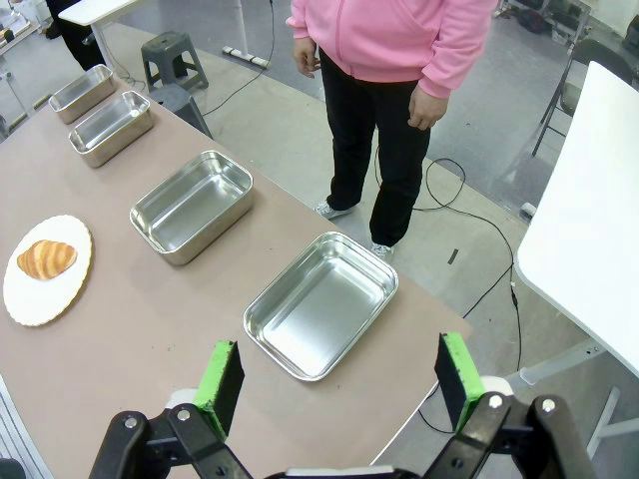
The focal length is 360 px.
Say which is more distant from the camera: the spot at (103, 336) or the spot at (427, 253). The spot at (427, 253).
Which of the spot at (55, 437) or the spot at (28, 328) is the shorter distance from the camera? The spot at (55, 437).
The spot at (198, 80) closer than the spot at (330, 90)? No.
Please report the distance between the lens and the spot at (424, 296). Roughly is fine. Approx. 49 cm.
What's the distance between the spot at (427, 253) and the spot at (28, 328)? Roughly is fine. Approx. 147 cm.
